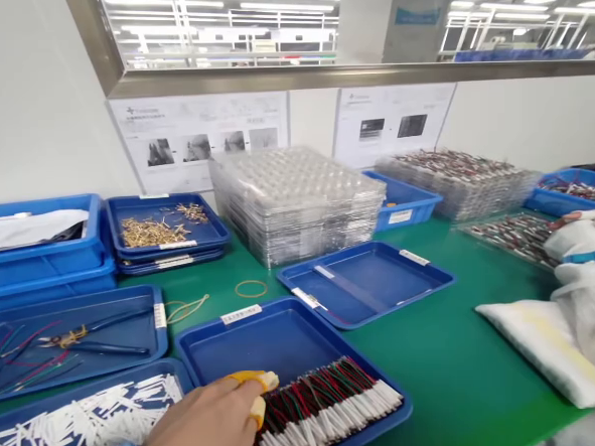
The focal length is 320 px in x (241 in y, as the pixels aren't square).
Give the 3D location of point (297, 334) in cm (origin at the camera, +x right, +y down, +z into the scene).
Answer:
(0.0, 18.0, 36.2)

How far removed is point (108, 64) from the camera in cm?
49.9

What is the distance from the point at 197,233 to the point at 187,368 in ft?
0.946

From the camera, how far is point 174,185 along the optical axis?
2.071ft

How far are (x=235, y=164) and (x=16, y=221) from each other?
37.4 cm

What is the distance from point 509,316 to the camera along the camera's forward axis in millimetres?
365

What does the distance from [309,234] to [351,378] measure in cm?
27.6

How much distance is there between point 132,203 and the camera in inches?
23.02

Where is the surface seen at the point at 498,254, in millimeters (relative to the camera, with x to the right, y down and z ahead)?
(338, 73, 548)

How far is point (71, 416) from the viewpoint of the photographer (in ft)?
0.829

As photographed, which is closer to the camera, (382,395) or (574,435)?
(382,395)

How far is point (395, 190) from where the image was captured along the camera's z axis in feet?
2.520

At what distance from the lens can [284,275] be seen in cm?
46.2

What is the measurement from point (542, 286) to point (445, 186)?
30.7 cm

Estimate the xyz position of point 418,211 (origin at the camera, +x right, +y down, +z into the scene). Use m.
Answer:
(0.238, -0.026, 0.652)

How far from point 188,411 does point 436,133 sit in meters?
0.894

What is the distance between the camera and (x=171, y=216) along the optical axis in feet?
1.834

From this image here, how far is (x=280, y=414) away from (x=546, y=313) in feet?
1.100

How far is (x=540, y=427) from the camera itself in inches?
10.07
